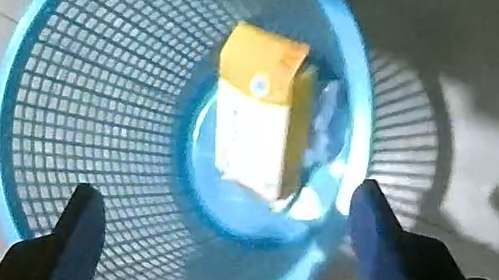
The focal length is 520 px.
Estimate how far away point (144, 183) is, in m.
0.431
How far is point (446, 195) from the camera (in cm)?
40.5
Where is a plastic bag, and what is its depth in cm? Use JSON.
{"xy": [328, 108], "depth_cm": 41.3}
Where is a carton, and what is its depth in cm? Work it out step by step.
Pixel: (260, 118)
Edge pixels: (216, 110), (311, 118)
Size in pixels = √((311 - 216)² + (118 - 110)²) = 95 px
Physical size ≈ 7.8 cm
Depth = focal length × physical size / size in pixels = 520 × 7.8 / 95 = 42.7 cm
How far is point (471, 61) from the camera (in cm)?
41.5
